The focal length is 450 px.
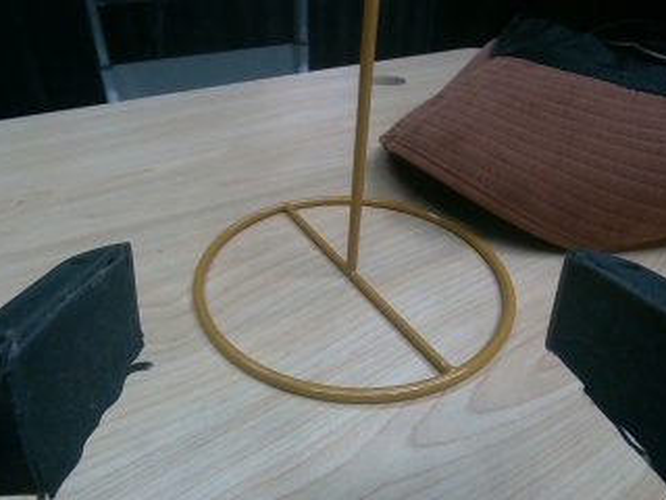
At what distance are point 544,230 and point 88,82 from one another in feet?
5.42

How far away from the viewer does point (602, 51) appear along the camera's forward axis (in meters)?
0.29

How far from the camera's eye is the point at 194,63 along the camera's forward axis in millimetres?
1669

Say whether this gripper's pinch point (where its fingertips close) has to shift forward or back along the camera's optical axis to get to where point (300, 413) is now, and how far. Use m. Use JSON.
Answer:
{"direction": "forward", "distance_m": 0.056}

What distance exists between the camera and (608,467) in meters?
0.16

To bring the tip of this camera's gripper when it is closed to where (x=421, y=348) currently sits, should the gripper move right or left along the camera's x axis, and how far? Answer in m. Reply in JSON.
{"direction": "right", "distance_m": 0.036}

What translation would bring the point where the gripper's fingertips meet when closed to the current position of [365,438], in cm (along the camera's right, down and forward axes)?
(1.0, 6.0, 4.8)

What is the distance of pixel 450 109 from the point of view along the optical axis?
29.6 centimetres

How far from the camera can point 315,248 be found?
0.26 meters

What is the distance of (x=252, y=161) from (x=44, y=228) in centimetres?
15.8

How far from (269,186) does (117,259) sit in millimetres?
247

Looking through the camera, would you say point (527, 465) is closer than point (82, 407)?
No

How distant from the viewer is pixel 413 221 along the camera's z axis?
0.29 metres

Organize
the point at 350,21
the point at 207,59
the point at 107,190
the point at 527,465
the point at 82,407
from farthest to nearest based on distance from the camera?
the point at 350,21
the point at 207,59
the point at 107,190
the point at 527,465
the point at 82,407

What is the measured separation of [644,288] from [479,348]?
0.13 meters

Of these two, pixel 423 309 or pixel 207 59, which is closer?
pixel 423 309

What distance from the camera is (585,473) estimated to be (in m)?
0.15

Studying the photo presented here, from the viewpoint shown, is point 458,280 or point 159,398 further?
point 458,280

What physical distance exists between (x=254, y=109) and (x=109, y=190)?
0.20 m

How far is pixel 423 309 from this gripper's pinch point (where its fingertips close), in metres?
0.12

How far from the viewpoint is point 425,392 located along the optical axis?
17.7 centimetres

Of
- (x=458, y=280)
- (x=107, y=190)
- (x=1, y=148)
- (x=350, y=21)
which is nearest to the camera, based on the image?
(x=458, y=280)

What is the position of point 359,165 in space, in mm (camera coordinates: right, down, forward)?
(11, -38, 207)

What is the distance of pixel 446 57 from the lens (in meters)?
0.67

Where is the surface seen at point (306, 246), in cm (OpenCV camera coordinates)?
(-1.6, -0.2, 26.4)

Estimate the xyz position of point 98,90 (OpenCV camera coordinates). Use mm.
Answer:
(-817, -556, 1517)

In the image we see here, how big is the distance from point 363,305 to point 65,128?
36.5 cm
